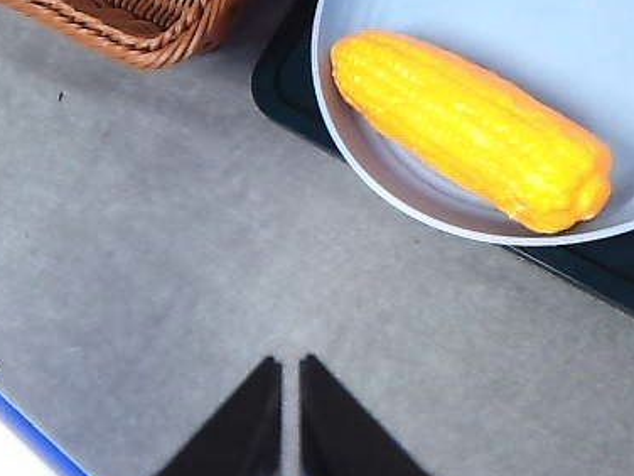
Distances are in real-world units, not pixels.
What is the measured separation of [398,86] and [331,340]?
0.117 m

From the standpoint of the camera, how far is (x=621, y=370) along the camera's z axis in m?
0.304

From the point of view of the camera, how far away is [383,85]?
32.2 cm

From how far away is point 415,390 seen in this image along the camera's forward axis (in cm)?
32.9

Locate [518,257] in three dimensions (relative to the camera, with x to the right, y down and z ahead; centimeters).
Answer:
(8.5, 0.8, 32.8)

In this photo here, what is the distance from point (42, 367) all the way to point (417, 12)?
0.263m

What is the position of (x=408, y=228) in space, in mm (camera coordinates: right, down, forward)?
(42, -4, 348)

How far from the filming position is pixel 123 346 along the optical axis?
38.3 centimetres

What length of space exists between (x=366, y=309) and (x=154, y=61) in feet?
0.492

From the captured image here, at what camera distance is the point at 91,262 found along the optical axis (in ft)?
1.320

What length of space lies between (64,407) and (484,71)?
0.855ft

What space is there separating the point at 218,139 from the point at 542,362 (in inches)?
7.56

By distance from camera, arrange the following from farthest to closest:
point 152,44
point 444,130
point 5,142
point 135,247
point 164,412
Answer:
point 5,142 → point 135,247 → point 164,412 → point 152,44 → point 444,130

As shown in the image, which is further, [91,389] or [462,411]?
[91,389]

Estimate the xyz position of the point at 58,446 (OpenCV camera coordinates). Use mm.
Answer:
(-129, 104, 382)

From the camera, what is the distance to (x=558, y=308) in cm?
31.7

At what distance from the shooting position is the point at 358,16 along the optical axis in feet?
1.198

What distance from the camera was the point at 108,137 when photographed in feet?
1.377

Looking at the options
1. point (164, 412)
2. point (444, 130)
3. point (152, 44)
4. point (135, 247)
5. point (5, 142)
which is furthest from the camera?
point (5, 142)

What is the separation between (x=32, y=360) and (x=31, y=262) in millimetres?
54

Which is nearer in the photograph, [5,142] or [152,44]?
[152,44]

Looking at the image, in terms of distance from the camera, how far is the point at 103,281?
15.63 inches
